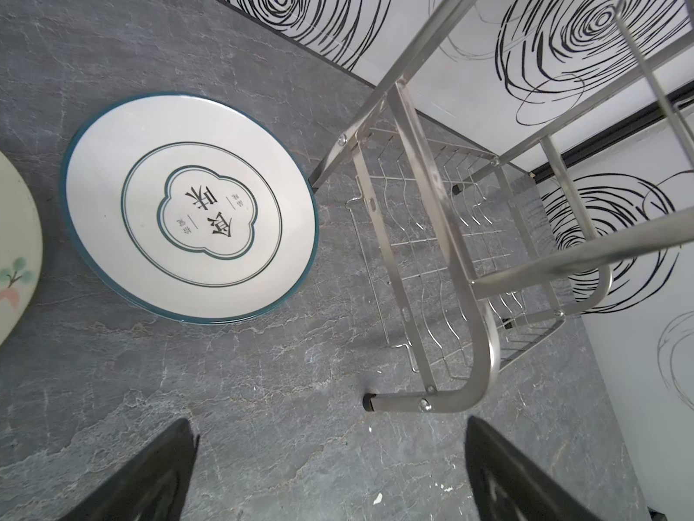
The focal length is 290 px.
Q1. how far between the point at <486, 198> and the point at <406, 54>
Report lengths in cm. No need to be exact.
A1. 45 cm.

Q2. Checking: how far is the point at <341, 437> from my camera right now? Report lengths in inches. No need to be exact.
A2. 10 in.

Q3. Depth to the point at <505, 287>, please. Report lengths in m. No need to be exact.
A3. 0.17 m.

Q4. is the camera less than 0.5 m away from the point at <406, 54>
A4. Yes.

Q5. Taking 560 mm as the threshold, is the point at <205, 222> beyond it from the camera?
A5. No.

